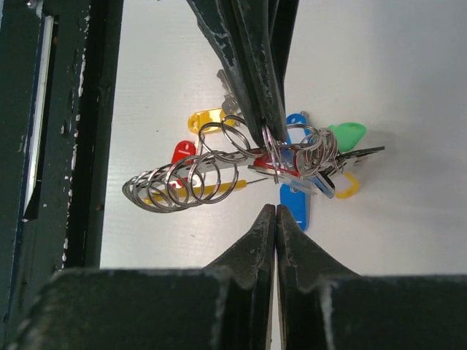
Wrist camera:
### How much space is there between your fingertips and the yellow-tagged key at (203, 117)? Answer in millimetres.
184 millimetres

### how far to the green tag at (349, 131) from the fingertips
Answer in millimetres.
148 millimetres

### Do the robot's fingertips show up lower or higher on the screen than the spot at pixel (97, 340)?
higher

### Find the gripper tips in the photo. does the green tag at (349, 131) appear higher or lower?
higher

